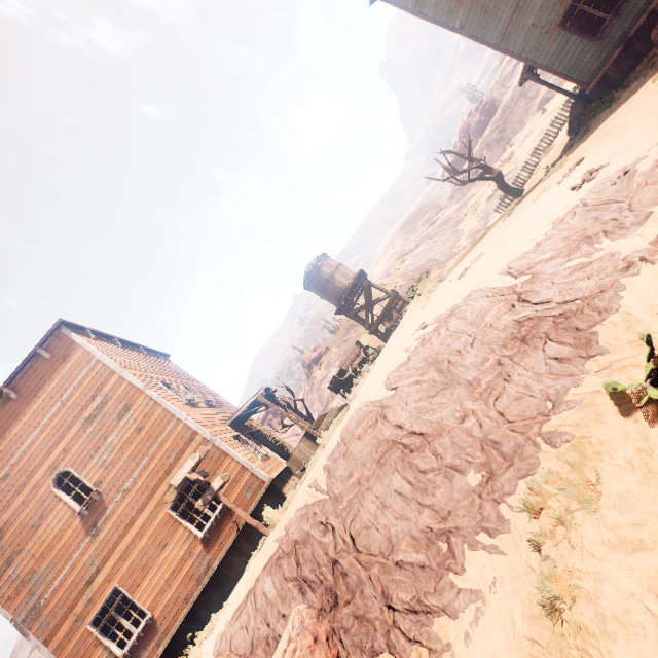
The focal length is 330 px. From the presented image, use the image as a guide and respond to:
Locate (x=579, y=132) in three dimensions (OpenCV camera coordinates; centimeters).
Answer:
(1171, -921, 1538)

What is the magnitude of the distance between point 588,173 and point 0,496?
19.5m

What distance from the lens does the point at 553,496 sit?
3.56m

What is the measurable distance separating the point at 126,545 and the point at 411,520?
10932 mm

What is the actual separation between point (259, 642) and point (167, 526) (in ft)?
23.6

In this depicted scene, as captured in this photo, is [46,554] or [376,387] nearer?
[376,387]

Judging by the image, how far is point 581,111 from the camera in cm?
1662

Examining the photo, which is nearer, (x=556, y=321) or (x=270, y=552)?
(x=556, y=321)

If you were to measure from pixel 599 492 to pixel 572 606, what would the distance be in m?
1.04

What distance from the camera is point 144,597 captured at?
417 inches

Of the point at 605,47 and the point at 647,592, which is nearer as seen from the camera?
the point at 647,592

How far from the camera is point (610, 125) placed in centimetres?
888

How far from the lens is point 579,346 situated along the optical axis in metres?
4.48

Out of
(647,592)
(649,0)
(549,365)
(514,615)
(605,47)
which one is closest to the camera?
(647,592)

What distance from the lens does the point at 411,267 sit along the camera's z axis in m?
34.8

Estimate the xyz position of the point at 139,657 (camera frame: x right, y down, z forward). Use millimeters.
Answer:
(-5896, 10211, 10227)

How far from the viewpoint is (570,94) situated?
15930 millimetres

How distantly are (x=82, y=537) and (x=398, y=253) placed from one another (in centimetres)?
4155

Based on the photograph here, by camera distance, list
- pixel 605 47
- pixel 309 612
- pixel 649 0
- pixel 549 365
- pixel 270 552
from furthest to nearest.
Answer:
pixel 605 47 > pixel 649 0 > pixel 270 552 > pixel 309 612 > pixel 549 365

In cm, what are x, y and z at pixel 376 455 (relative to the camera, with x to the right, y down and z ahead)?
(84, 223, 579)

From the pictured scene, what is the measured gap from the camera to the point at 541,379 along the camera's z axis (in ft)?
15.1

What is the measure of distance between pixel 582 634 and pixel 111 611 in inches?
538

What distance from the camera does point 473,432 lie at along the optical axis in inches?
193
